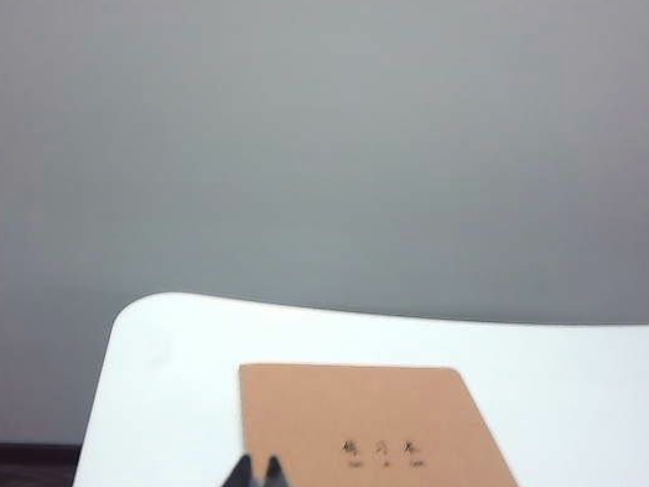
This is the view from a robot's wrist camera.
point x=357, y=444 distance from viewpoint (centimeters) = 38
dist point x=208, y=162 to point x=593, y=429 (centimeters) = 57
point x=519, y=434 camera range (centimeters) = 42
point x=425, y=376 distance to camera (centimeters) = 45
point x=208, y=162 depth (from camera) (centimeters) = 79
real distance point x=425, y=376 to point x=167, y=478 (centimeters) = 21
